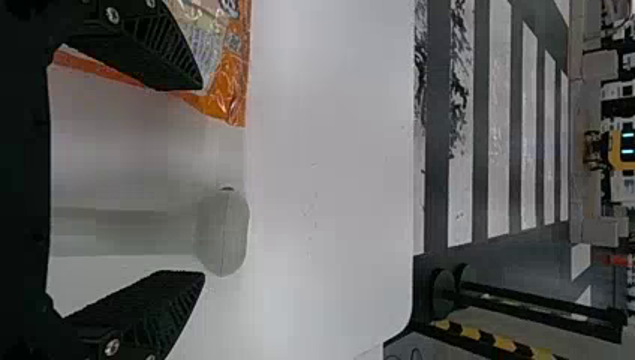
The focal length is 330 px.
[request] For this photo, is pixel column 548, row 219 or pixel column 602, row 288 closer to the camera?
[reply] I'd say pixel column 548, row 219.
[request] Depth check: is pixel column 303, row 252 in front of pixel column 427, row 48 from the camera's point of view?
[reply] Yes.
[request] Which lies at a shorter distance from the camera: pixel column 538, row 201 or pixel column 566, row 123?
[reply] Pretty sure it's pixel column 538, row 201.
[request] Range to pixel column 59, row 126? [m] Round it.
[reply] I'd say 0.2 meters.
